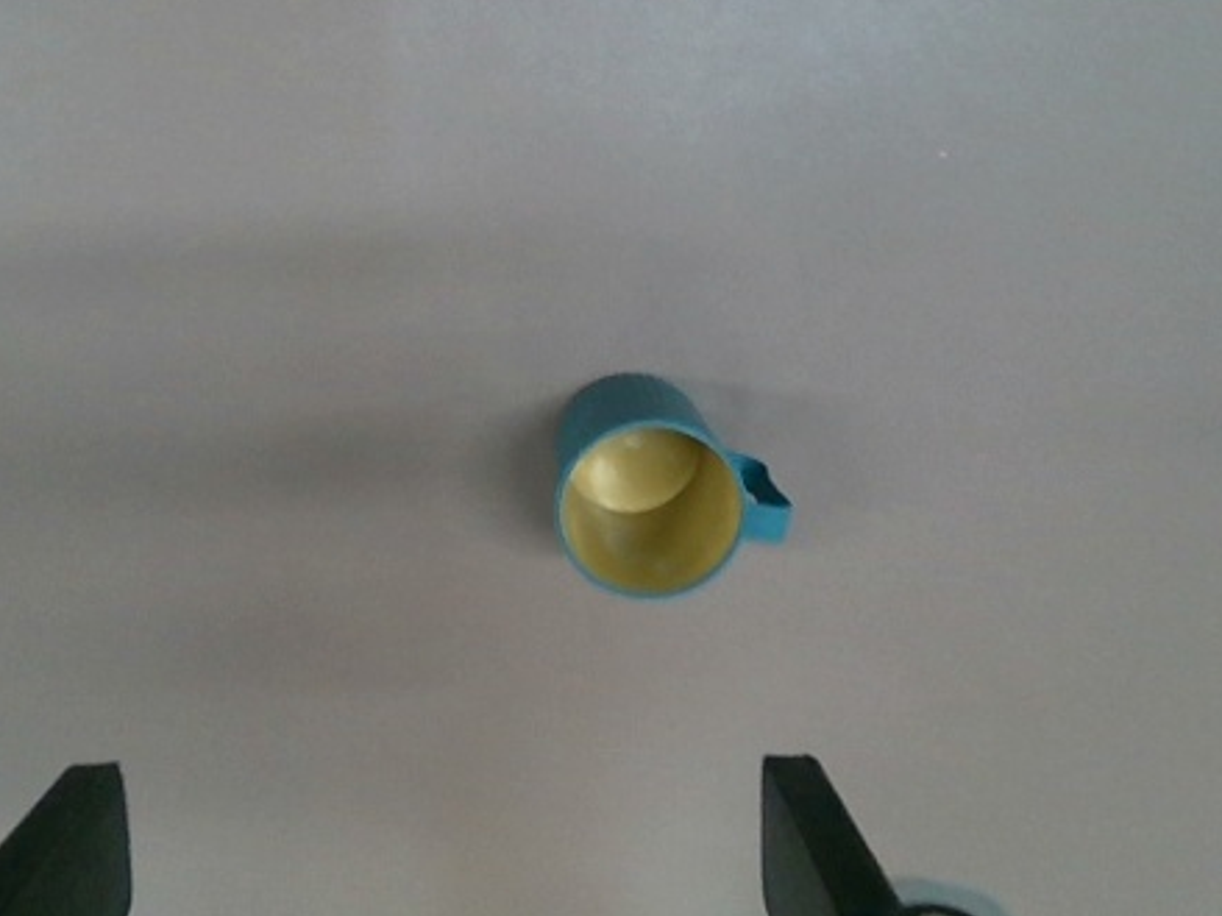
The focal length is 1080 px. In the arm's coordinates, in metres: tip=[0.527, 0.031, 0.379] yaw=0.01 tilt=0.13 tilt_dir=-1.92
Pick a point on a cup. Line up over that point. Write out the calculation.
Cup: at (655, 505)
Spot straight below the gripper: (522, 321)
Offset right in the picture ≈ 0.067 m
Offset up in the picture ≈ -0.094 m
Picture right, in the arm's axes = (cos(yaw), sin(yaw)) = (cos(0.01), sin(0.01)) = (1.000, 0.010)
Picture up, in the arm's axes = (-sin(yaw), cos(yaw)) = (-0.010, 1.000)
Move = offset right × picture right + offset up × picture up = 0.067 × (1.000, 0.010) + (-0.094) × (-0.010, 1.000) = (0.068, -0.093) m
Target = tip + move = (0.527, 0.031) + (0.068, -0.093) = (0.595, -0.062) m
Length of the move = √(0.068² + (-0.093)²) = 0.115 m
Already lined up (within 0.02 m)? 0.115 ≥ 0.02, so no
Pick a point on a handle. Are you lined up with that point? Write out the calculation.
Handle: at (766, 505)
Spot straight below the gripper: (522, 321)
Offset right in the picture ≈ 0.110 m
Offset up in the picture ≈ -0.069 m
Picture right, in the arm's axes = (cos(yaw), sin(yaw)) = (cos(0.01), sin(0.01)) = (1.000, 0.010)
Picture up, in the arm's axes = (-sin(yaw), cos(yaw)) = (-0.010, 1.000)
Move = offset right × picture right + offset up × picture up = 0.110 × (1.000, 0.010) + (-0.069) × (-0.010, 1.000) = (0.111, -0.068) m
Target = tip + move = (0.527, 0.031) + (0.111, -0.068) = (0.638, -0.037) m
Length of the move = √(0.111² + (-0.068)²) = 0.130 m
Lined up (within 0.02 m)? 0.130 ≥ 0.02, so no
